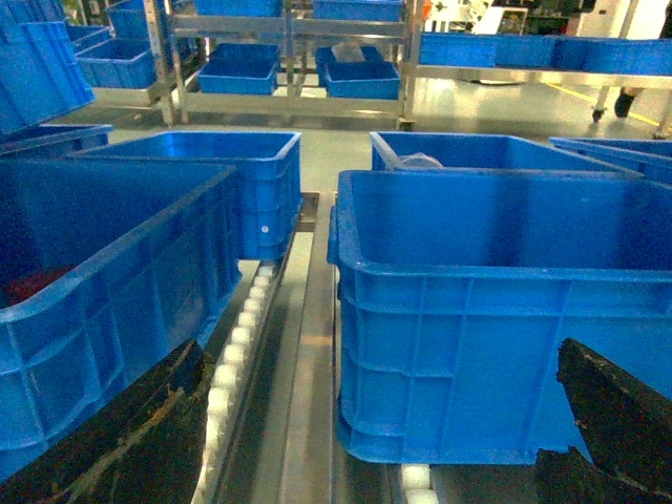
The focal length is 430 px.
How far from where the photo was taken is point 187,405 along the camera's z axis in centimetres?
8.2

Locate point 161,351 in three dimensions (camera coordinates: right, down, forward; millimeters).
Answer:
(-156, 77, 354)

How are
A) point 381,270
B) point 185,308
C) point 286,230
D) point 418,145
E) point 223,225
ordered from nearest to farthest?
point 381,270 < point 185,308 < point 223,225 < point 286,230 < point 418,145

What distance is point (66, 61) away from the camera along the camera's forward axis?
2.797 feet

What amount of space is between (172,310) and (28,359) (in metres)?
0.17

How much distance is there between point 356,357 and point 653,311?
0.19m

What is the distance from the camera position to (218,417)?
0.37 m

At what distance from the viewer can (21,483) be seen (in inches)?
2.30

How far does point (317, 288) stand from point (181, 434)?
19.27 inches

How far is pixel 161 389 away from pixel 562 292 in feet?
0.80

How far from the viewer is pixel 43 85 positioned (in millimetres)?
776

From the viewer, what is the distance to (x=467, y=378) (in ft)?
0.93

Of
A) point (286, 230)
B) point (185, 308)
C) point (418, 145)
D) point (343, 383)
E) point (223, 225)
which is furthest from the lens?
point (418, 145)

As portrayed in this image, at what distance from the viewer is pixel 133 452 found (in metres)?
0.07

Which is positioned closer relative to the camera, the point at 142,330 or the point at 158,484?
the point at 158,484

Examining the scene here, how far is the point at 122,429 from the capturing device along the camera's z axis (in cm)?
7.3

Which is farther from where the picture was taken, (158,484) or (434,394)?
(434,394)

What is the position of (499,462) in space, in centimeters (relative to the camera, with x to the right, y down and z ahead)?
(11.0, 14.7, 30.3)

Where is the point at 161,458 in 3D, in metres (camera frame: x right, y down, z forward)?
(-0.033, 0.035, 0.073)

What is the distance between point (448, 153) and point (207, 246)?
0.70 meters

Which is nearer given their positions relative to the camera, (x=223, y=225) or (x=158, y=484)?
(x=158, y=484)

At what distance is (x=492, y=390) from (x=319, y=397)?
167mm

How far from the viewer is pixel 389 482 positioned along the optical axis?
0.33 meters
